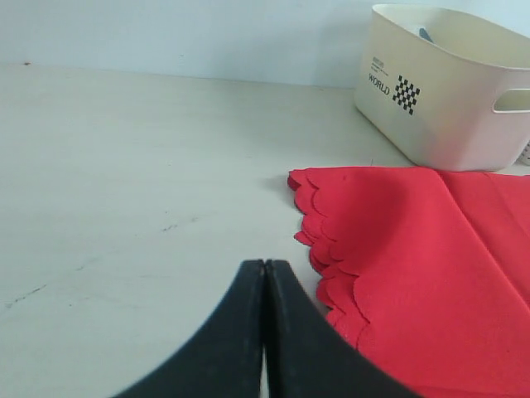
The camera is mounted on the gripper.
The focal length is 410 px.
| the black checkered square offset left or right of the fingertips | Right: 0.174 m |
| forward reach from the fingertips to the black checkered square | 0.408 m |
